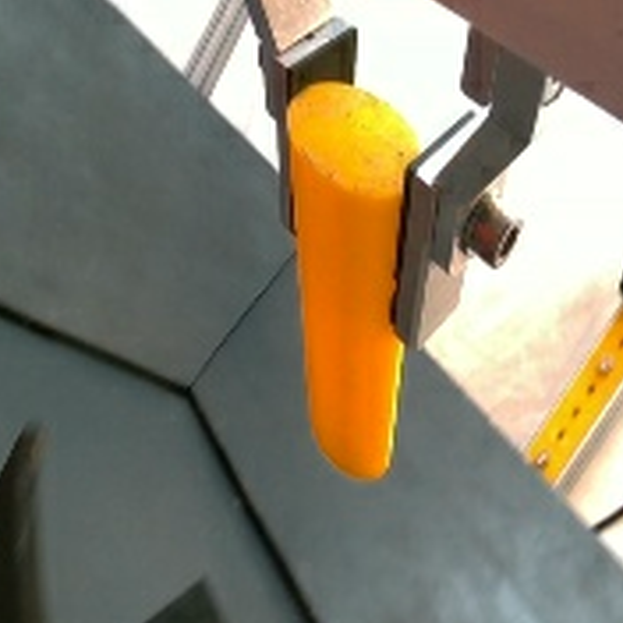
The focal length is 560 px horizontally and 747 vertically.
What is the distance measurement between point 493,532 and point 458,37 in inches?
19.24

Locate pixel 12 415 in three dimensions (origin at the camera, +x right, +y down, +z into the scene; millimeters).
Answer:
(-161, 43, 300)

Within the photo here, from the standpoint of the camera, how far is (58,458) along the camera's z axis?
0.301 metres

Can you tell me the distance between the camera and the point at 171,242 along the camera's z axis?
18.59 inches

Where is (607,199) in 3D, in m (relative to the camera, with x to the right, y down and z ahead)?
(0.283, -0.080, 0.525)

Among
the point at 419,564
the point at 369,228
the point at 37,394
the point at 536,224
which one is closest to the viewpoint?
the point at 369,228

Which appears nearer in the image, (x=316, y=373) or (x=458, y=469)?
(x=316, y=373)

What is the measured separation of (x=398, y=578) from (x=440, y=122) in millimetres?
445

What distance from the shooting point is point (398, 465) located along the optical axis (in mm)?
421

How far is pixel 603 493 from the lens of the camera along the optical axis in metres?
0.480

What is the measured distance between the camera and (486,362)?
1.812 ft

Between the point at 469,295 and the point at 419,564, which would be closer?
the point at 419,564

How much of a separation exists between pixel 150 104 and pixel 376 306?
1.283 ft

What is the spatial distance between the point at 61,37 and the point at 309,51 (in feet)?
1.151

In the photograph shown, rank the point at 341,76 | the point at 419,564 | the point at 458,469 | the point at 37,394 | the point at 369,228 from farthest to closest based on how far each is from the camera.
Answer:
the point at 458,469 → the point at 419,564 → the point at 37,394 → the point at 341,76 → the point at 369,228

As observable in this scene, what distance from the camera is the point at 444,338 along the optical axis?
1.884 feet

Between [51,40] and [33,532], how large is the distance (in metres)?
0.332

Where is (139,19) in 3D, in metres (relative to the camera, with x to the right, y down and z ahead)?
(-0.288, -0.367, 0.969)

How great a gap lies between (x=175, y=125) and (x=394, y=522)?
30.9 centimetres

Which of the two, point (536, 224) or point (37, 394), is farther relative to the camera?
point (536, 224)

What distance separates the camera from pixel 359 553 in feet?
1.218

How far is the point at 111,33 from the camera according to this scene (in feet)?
1.474

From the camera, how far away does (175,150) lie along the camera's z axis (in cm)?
48.7
